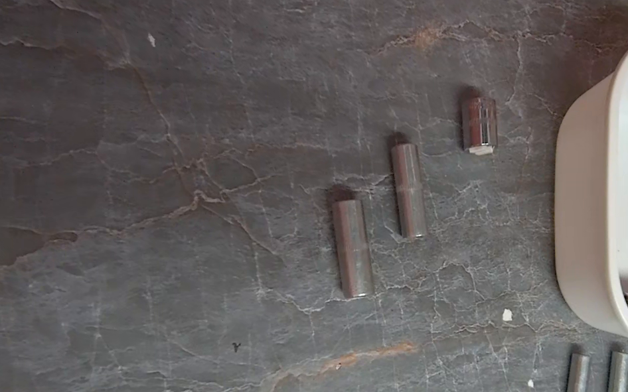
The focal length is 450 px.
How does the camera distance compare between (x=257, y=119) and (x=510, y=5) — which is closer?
(x=257, y=119)

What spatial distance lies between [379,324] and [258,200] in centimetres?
8.9

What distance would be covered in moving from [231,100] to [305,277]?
92 mm

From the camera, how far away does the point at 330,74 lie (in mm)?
260

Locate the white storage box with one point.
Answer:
(580, 207)

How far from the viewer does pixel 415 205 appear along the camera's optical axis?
0.243 m

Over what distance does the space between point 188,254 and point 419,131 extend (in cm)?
13.8

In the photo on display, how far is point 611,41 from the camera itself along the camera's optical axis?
0.933ft

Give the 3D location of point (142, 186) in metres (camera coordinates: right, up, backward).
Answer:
(-0.079, 0.002, -0.241)

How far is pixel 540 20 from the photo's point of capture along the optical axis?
0.280 meters

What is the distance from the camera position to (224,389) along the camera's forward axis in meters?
0.229

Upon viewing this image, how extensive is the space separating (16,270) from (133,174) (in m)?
0.062

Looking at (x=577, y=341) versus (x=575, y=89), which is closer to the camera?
(x=577, y=341)

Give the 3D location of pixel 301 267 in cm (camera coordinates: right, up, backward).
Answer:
(-0.5, -3.6, -24.2)

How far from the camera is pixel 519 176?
0.863 ft

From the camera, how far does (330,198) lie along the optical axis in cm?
24.9

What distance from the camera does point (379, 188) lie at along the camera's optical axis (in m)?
0.253

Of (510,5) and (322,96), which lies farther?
(510,5)
